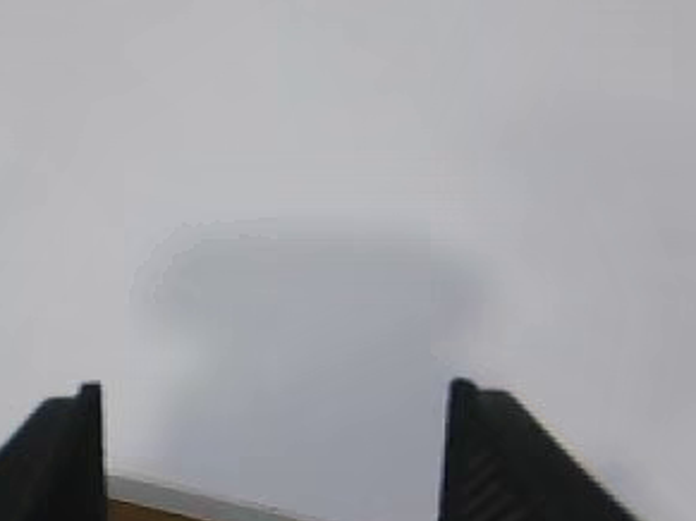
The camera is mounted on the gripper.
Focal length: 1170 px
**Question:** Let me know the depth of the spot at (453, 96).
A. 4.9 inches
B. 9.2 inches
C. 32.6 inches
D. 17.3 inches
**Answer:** D

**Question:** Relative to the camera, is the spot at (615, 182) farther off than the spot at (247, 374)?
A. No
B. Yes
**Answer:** B

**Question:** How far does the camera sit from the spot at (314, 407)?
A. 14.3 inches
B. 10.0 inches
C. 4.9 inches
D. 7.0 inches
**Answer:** A

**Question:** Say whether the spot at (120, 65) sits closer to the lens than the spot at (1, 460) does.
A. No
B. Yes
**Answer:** A

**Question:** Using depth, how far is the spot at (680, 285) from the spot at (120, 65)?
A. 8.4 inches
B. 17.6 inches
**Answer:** A

